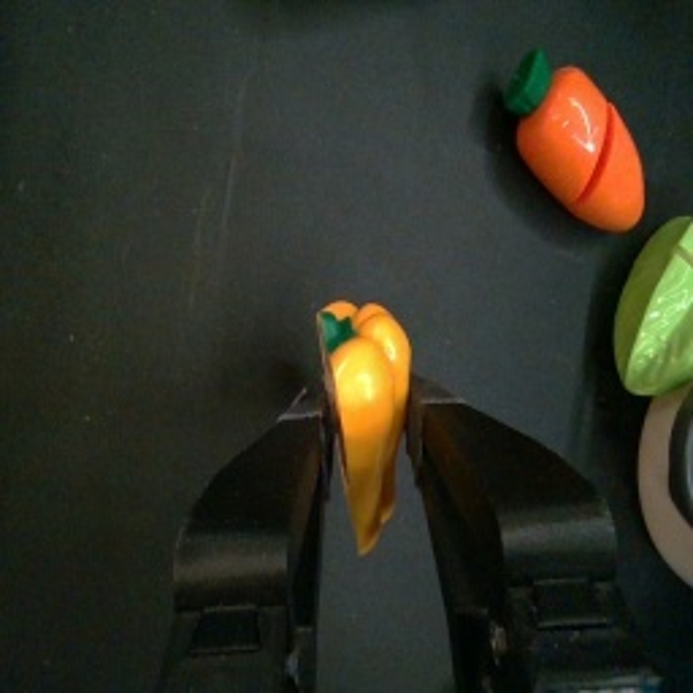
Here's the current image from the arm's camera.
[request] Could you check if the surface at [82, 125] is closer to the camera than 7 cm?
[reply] nope
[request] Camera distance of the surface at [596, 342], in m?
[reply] approximately 0.216 m
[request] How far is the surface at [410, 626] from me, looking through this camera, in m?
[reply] approximately 0.194 m
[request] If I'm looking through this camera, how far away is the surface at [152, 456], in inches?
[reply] approximately 6.5 in
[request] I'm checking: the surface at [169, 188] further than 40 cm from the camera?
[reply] nope
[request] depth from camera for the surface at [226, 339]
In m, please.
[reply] approximately 0.171 m
